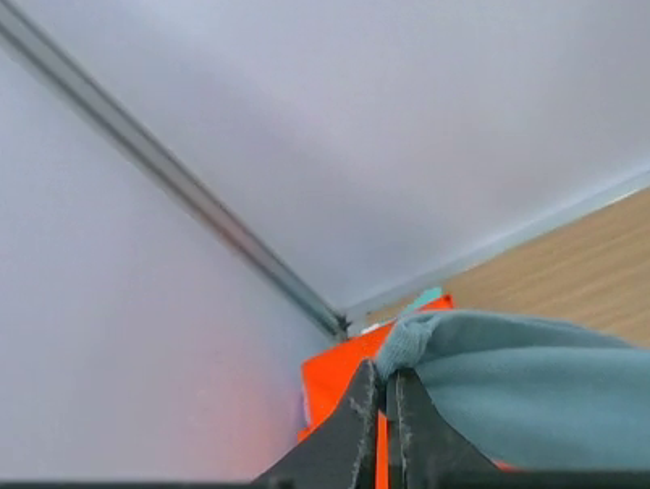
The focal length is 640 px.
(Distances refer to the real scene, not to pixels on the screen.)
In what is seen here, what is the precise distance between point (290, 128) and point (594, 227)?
15.22 inches

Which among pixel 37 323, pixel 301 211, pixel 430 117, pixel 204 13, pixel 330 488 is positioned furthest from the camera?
pixel 301 211

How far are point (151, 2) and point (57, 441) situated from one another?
0.40m

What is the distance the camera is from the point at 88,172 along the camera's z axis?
2.144 ft

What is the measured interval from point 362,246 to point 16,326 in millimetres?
456

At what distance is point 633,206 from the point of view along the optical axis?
74.3 centimetres

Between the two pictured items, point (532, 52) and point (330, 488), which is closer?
point (330, 488)

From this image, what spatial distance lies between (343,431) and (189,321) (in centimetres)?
60.3

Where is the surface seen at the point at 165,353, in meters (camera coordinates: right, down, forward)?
(-0.152, 0.106, 0.628)

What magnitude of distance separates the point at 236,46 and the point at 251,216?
22.2 centimetres

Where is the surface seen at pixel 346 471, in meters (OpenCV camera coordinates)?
(0.003, 0.030, 0.081)

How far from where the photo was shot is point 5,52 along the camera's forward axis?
0.63 m

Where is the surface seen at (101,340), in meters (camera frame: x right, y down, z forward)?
(-0.191, 0.084, 0.567)

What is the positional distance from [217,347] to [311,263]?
0.22 m

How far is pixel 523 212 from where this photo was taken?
0.82 m

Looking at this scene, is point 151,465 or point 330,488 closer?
point 330,488

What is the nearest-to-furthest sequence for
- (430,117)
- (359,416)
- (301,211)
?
1. (359,416)
2. (430,117)
3. (301,211)

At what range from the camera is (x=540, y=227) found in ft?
2.65

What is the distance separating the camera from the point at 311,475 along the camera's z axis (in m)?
0.08

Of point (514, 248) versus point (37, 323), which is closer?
point (37, 323)

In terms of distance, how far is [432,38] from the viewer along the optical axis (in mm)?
656

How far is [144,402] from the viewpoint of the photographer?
57.5 centimetres

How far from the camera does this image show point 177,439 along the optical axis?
58.8 cm
